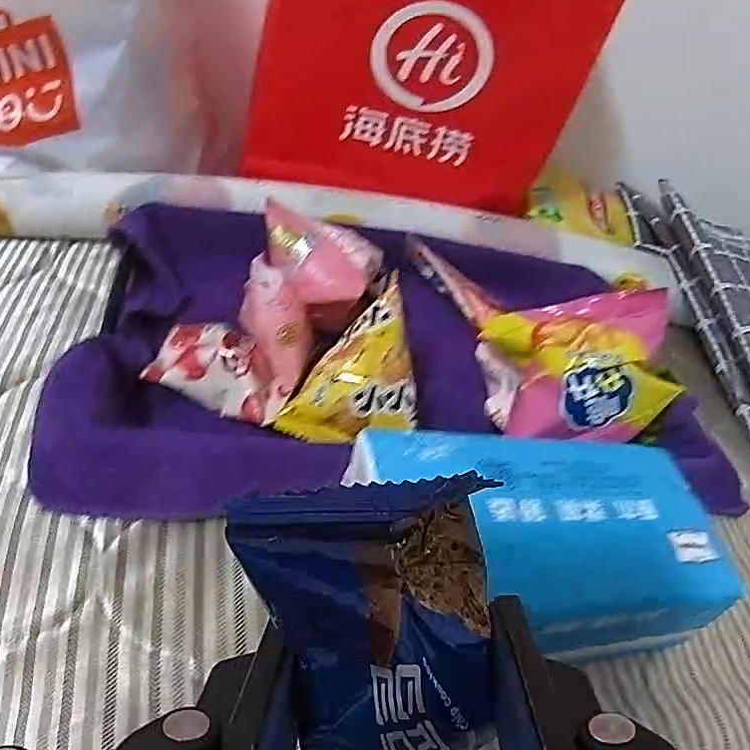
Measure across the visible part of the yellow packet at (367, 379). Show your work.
Physical size ≈ 5.0 cm
Edges: (332, 348), (415, 421)
Apparent size = √((415 − 332)² + (421 − 348)²) = 111 px
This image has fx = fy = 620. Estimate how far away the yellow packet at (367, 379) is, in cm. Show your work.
Depth = focal length × physical size ÷ apparent size = 620 × 5.0 ÷ 111 = 27.9 cm
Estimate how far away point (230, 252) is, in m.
0.368
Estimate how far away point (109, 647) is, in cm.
19.7
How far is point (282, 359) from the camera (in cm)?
28.1
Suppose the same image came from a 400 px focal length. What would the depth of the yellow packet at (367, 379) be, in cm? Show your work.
Depth = focal length × physical size ÷ apparent size = 400 × 5.0 ÷ 111 = 18.0 cm
